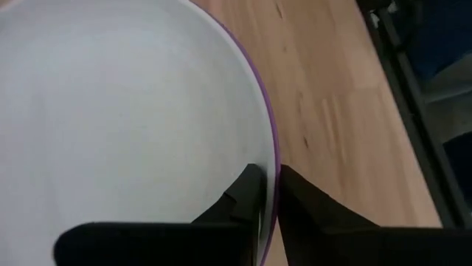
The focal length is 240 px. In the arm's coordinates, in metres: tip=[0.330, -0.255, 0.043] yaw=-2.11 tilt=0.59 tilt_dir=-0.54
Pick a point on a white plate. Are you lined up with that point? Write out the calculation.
White plate: at (136, 121)
Where the gripper would land: (260, 176)
Error right in the picture ~ -0.069 m
Error up in the picture ~ 0.034 m
Picture right, in the arm's axes = (cos(yaw), sin(yaw)) = (cos(-2.11), sin(-2.11)) = (-0.513, -0.858)
Picture up, in the arm's axes = (-sin(yaw), cos(yaw)) = (0.858, -0.513)
Move = error right * picture right + error up * picture up = -0.069 * (-0.513, -0.858) + 0.034 * (0.858, -0.513) = (0.065, 0.042) m
New position = tip + move = (0.330, -0.255) + (0.065, 0.042) = (0.395, -0.213) m
Length of the move = sqrt(0.065**2 + 0.042**2) = 0.077 m
Lined up (within 0.02 m)? 0.077 >= 0.02, so no
